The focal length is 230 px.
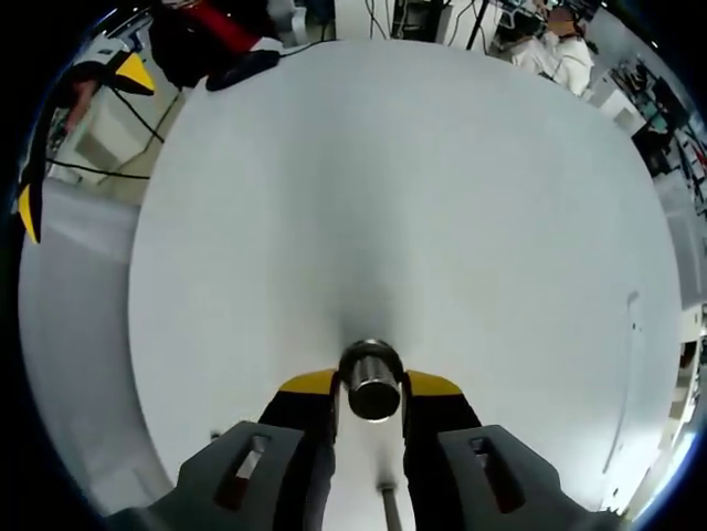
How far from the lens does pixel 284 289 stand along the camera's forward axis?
0.149 meters

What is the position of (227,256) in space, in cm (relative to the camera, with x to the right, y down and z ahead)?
(-10.0, -1.1, 15.4)

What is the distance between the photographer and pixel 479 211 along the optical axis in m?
0.162

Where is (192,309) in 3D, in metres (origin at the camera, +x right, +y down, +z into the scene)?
(-0.130, 0.029, 0.145)

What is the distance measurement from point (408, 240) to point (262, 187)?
0.120 m

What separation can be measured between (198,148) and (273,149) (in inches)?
3.95

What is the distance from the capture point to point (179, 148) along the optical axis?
18.2 centimetres

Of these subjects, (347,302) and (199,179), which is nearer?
(347,302)

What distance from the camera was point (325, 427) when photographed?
65 millimetres

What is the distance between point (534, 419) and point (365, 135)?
283mm

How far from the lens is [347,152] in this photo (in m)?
0.173

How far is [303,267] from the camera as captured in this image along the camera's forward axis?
0.500 ft

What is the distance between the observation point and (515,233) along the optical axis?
0.159 meters

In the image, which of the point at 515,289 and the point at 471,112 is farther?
the point at 471,112

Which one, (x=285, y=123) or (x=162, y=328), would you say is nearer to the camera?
(x=162, y=328)

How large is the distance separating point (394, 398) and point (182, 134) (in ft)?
1.097

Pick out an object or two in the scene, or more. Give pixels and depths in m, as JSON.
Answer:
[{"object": "large bolt", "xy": [372, 379], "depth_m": 0.078}]

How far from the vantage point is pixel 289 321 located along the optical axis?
14.5cm
